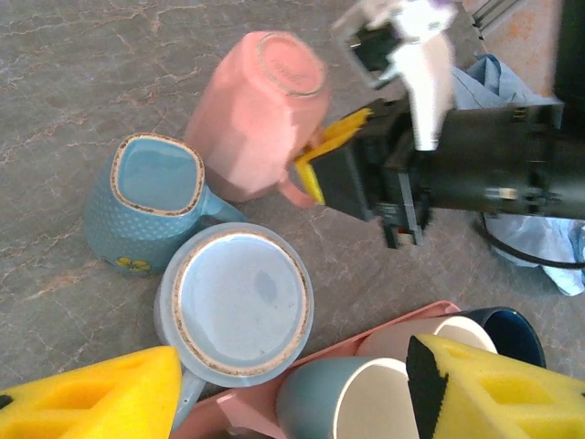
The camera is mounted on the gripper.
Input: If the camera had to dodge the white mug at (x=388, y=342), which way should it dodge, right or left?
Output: Left.
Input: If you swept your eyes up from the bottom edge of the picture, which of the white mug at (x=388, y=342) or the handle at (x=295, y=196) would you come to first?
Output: The white mug.
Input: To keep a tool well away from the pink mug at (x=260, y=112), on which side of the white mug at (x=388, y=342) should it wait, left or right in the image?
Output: Right.
